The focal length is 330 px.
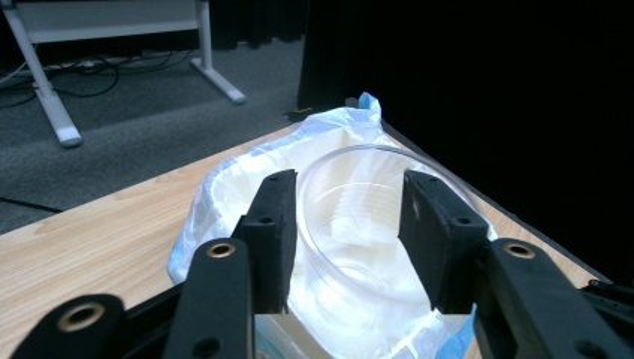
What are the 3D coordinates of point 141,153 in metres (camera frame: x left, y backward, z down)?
(0.714, -1.311, -0.108)

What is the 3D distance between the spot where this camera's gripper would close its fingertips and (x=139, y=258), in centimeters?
28.4

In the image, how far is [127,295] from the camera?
291 millimetres

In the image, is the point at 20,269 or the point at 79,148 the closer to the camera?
the point at 20,269

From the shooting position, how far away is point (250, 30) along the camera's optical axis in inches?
86.84

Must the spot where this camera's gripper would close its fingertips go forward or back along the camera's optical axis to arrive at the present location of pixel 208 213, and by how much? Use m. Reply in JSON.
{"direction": "forward", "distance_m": 0.086}

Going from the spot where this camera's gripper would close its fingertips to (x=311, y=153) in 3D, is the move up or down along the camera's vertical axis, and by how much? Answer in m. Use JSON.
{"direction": "up", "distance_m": 0.029}

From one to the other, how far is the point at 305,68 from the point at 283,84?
580 mm

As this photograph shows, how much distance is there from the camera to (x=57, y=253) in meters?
0.307

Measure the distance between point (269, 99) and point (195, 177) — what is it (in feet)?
4.714

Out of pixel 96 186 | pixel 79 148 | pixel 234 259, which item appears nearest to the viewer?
pixel 234 259

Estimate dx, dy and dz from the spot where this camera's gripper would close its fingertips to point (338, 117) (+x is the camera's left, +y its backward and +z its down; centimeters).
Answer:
(-0.9, -16.4, -6.1)

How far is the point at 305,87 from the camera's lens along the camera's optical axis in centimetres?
144.2

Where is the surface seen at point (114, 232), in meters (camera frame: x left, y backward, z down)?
(0.209, -0.333, 0.054)

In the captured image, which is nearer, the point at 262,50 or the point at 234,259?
the point at 234,259

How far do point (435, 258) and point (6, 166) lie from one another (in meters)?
1.568

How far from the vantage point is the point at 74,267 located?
0.300 metres

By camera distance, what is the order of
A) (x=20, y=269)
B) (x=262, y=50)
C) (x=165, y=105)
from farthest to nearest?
1. (x=262, y=50)
2. (x=165, y=105)
3. (x=20, y=269)

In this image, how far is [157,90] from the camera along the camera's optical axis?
1.644 metres

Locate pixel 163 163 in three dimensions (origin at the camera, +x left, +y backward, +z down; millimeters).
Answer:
(613, -1292, -64)

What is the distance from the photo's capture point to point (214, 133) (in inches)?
58.23

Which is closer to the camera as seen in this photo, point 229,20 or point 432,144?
point 432,144

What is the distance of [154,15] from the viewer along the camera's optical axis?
1539 millimetres

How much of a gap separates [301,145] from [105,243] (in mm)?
228

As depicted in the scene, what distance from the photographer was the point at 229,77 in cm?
187.0

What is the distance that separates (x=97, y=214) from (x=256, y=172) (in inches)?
8.81

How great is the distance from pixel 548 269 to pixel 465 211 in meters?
0.021
